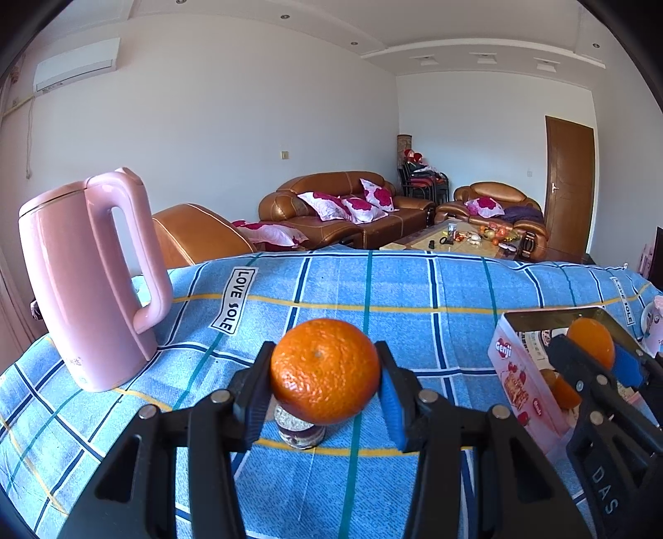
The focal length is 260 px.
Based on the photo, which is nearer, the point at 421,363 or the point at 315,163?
the point at 421,363

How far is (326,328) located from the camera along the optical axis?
0.100 metres

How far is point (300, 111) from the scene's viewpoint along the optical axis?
2.378 metres

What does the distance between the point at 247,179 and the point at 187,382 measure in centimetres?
237.2

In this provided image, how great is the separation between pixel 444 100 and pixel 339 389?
4.713 m

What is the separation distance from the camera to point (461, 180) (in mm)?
3431

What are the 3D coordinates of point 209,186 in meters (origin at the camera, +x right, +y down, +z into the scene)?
(-1.011, -0.859, 1.969)

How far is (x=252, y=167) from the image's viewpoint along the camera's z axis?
2215 millimetres

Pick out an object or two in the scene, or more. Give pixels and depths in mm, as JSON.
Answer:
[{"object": "orange", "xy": [325, 370], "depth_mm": 89}]

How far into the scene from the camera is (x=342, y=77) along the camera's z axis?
8.560 feet

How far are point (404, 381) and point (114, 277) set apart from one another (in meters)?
0.269

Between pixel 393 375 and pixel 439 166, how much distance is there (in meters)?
4.444

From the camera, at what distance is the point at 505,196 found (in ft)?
8.937

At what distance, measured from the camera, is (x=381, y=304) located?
0.276 m

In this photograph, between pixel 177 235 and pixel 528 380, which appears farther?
pixel 177 235

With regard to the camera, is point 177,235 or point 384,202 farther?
point 384,202

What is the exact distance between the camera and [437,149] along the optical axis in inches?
137.77

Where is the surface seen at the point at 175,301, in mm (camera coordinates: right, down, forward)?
(-209, 25, 311)
